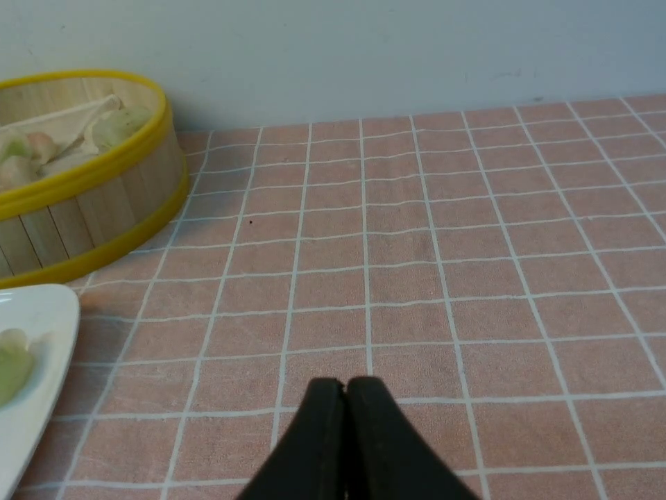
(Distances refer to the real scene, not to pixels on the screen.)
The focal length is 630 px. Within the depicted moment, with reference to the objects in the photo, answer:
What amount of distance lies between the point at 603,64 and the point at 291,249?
34.9cm

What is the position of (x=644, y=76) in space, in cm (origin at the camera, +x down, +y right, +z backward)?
(-15.8, 28.3, -58.2)

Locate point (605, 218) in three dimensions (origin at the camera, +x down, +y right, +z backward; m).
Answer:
(-0.021, 0.185, -0.432)

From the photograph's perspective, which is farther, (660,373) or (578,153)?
(578,153)

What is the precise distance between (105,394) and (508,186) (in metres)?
0.318

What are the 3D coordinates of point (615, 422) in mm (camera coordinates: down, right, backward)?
(80, 130, -292)

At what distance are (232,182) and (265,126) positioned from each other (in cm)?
11.3

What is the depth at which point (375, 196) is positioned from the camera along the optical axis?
487 mm

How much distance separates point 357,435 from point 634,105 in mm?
573

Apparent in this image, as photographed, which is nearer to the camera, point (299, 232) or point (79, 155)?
point (299, 232)

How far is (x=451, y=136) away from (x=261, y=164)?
0.170 metres

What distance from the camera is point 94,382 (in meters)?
0.348

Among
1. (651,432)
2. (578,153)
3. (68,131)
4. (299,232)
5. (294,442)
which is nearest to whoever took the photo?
(294,442)

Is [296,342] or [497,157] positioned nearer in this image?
[296,342]

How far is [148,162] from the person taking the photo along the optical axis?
1.510 feet

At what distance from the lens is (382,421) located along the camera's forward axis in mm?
95

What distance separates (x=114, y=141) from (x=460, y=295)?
1.009ft

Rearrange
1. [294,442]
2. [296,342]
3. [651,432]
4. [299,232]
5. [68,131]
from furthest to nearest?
1. [68,131]
2. [299,232]
3. [296,342]
4. [651,432]
5. [294,442]

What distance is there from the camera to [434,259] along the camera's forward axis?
41.2 cm

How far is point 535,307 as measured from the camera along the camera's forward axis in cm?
36.3

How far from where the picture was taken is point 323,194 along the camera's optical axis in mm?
500

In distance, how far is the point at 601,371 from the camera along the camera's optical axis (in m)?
0.318

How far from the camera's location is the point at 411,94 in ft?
1.970
